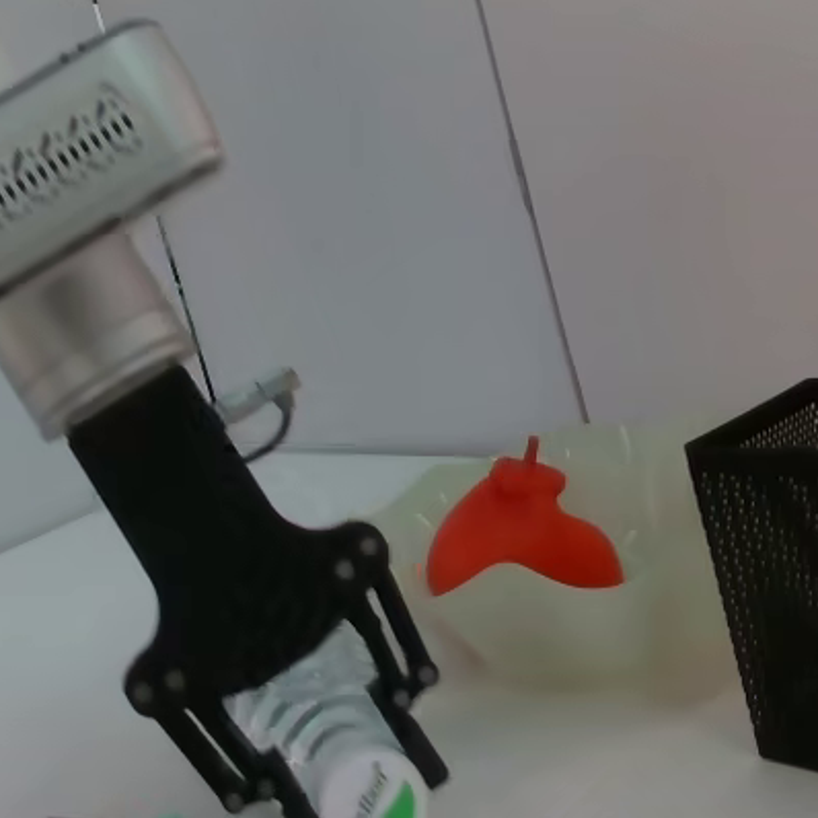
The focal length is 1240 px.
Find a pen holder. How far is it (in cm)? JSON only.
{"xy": [800, 580], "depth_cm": 37.9}
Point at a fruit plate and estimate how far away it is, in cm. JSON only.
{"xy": [595, 631], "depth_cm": 47.5}
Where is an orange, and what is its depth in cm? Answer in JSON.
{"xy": [523, 531], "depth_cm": 55.1}
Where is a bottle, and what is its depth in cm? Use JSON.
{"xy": [350, 788], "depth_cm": 38.8}
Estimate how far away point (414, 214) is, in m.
0.858
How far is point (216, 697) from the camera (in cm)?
38.2
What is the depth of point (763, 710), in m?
0.406
